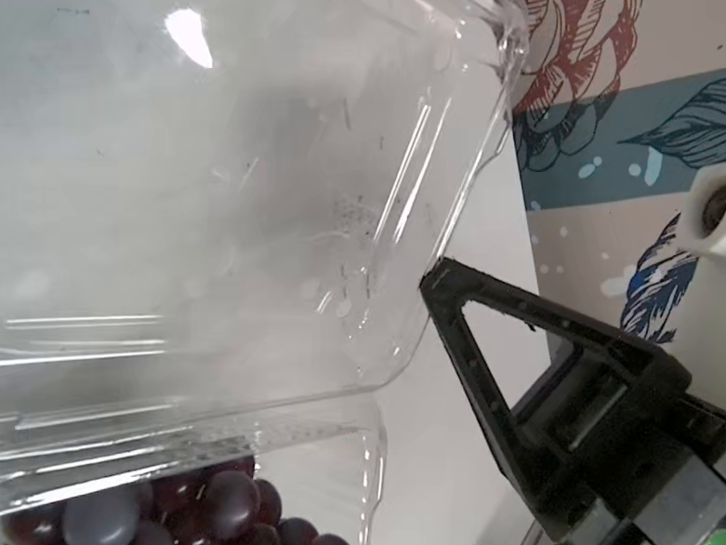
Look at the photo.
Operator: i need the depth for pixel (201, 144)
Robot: The depth is 0.266m.
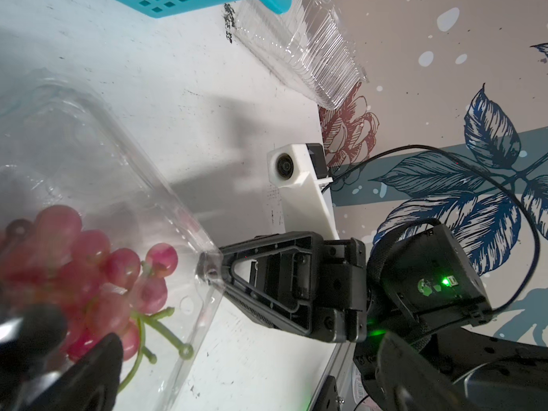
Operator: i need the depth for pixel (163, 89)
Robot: The depth is 0.207m.
